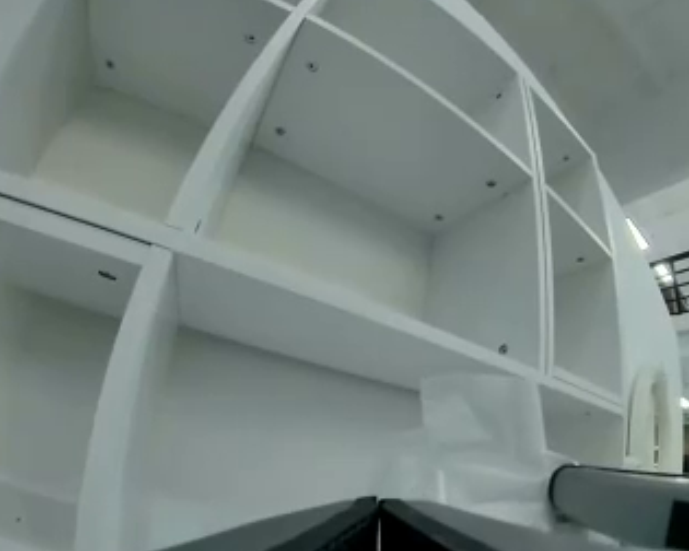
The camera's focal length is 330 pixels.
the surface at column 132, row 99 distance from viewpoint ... 48.8 cm
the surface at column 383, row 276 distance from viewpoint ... 58.8 cm
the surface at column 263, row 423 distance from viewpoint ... 42.0 cm
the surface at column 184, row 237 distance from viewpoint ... 21.5 cm
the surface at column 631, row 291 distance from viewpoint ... 125.8 cm
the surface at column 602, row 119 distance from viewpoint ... 414.7 cm
